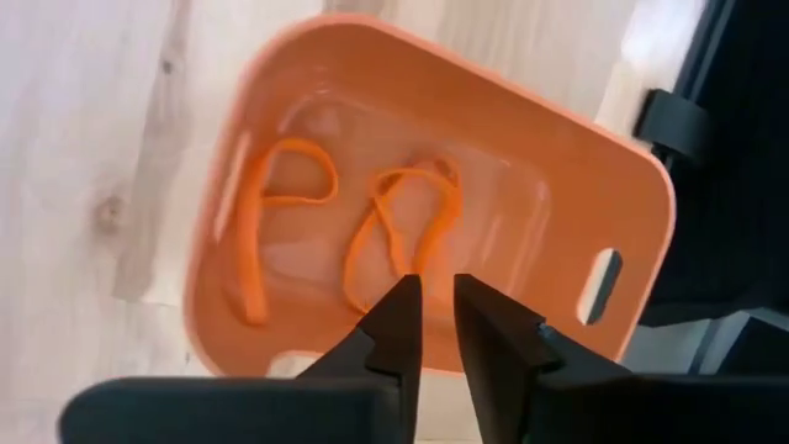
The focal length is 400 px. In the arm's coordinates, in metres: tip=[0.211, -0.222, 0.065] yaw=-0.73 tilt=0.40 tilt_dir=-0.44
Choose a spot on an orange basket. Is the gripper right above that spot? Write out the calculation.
Orange basket: at (581, 222)
Going straight down, the gripper lands at: (363, 237)
Offset right in the image ≈ 0.092 m
Offset up in the image ≈ 0.003 m
Image right, in the arm's axes = (cos(yaw), sin(yaw)) = (cos(-0.73), sin(-0.73)) = (0.745, -0.667)
Image up, in the arm's axes = (-sin(yaw), cos(yaw)) = (0.667, 0.745)
Move = offset right · image right + offset up · image up = 0.092 · (0.745, -0.667) + 0.003 · (0.667, 0.745) = (0.071, -0.059) m
Goal = tip + move = (0.211, -0.222) + (0.071, -0.059) = (0.282, -0.281) m
Length of the move = √(0.071² + (-0.059)²) = 0.092 m
Lined up (within 0.02 m)? 0.092 ≥ 0.02, so no
